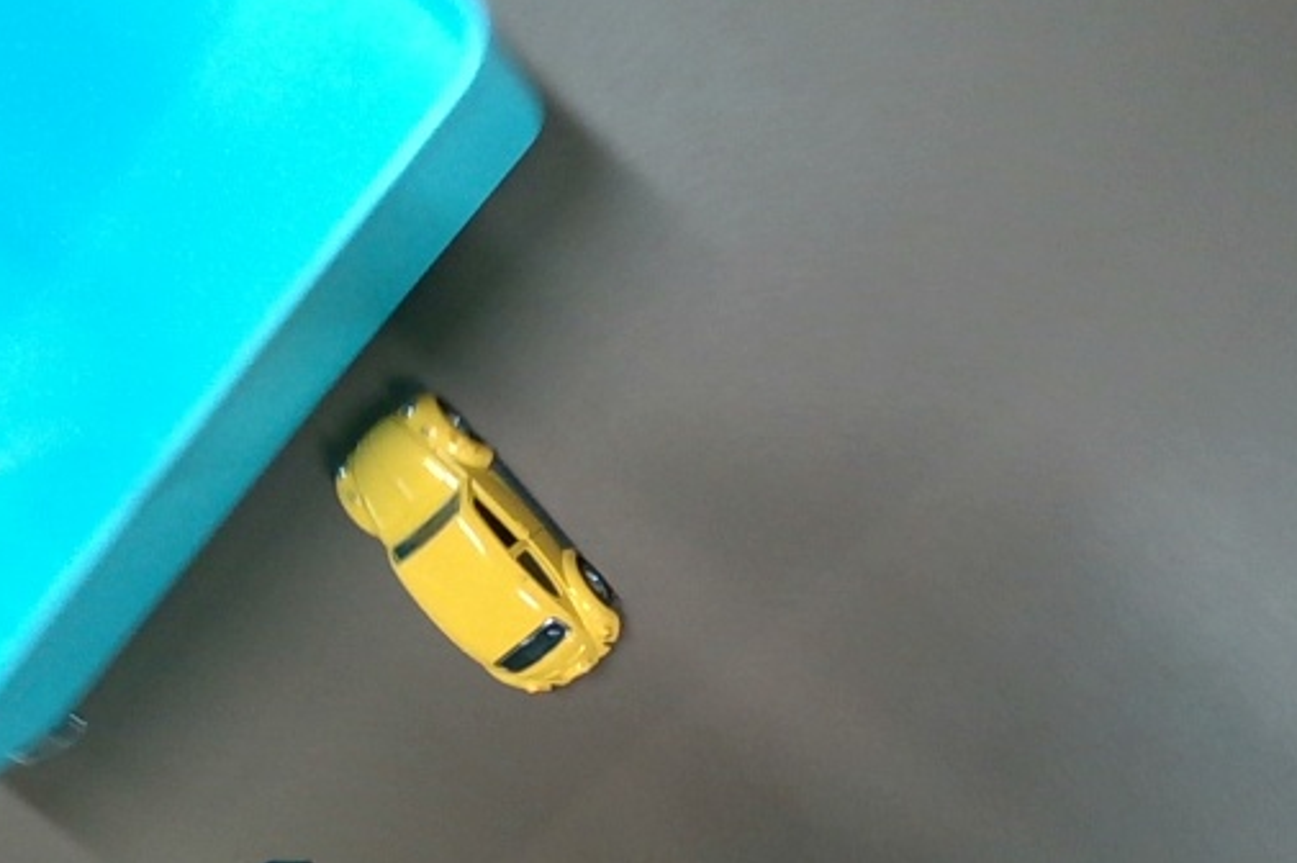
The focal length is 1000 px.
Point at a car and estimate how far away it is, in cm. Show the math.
Location: (481, 576)
Endpoints: (368, 428), (582, 674)
Size in the image = sqrt((582 - 368)**2 + (674 - 428)**2) = 326 px
Real size ~ 10.6 cm
Depth = focal length * real size / size in the image = 1000 * 10.6 / 326 = 32.5 cm
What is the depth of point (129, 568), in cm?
28.9
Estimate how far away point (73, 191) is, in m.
0.324
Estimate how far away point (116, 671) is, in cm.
36.8
